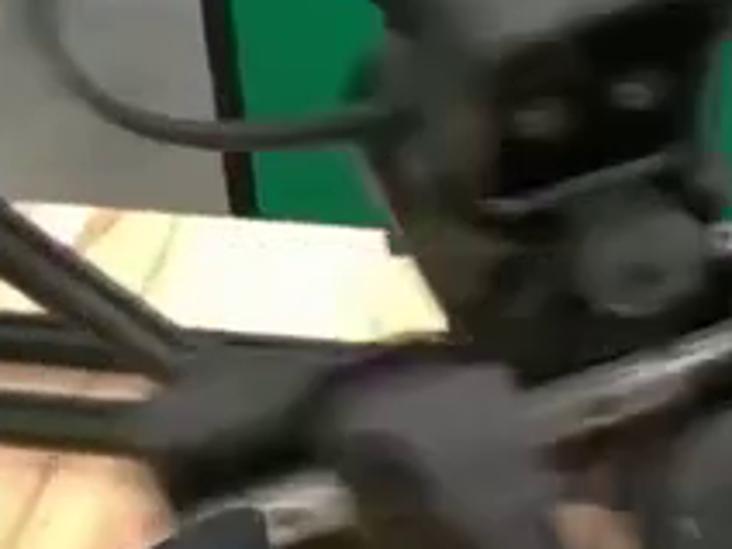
between point (84, 226) and point (492, 353) which is further from camera
=> point (84, 226)
Please determine whether point (271, 395) is closer to the camera than point (357, 236). Reply YES or NO.
=> YES
what is distance of point (322, 46) to the camera
Report lengths in centimetres.
=> 155.3 cm
Does point (426, 381) or point (184, 264) sit farther from the camera?
=> point (184, 264)
